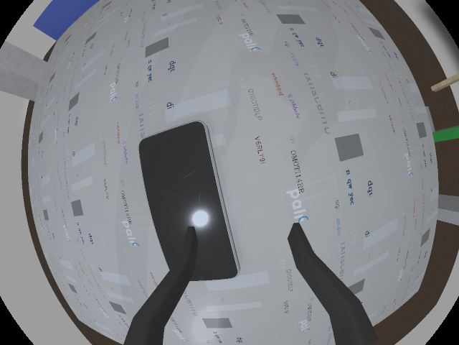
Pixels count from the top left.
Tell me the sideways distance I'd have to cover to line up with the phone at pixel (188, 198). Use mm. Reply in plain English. To be in line with the phone at pixel (188, 198), the fingertips should slide 44 mm left.
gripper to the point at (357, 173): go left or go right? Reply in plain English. Compared with the jaws, the point at (357, 173) is off to the right.
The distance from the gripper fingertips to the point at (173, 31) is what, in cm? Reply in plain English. The gap from the gripper tips to the point at (173, 31) is around 24.5 cm.
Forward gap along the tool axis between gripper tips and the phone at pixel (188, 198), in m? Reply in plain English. In the gripper's forward direction, the gap from the tips to the phone at pixel (188, 198) measures 0.041 m.
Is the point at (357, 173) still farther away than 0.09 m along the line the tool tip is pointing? no
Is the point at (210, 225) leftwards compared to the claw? yes
